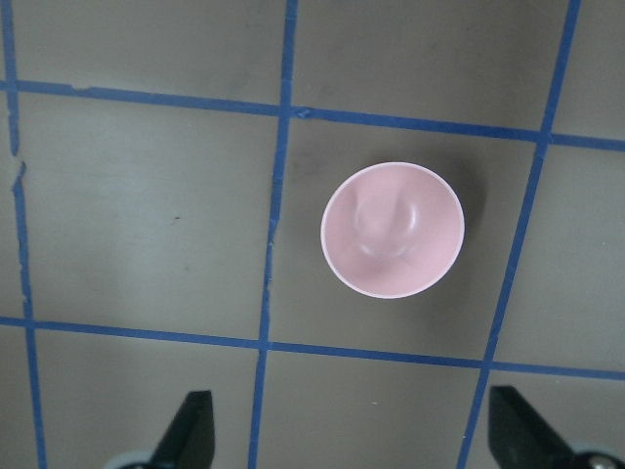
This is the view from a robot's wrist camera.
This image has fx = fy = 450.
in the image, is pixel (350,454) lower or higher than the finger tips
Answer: Lower
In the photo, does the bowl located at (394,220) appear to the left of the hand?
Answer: No
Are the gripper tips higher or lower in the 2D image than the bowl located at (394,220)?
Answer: Lower
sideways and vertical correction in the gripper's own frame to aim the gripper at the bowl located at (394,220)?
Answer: Right: 6.1 cm and up: 4.4 cm
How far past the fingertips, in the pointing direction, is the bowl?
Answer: 27.5 cm
